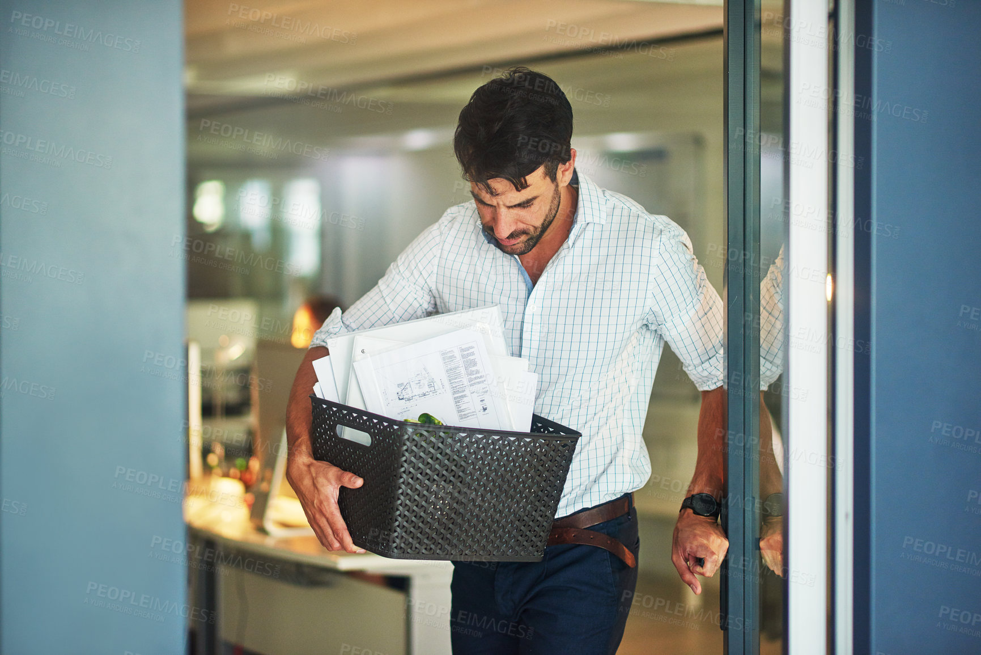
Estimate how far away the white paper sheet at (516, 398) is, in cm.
123.5
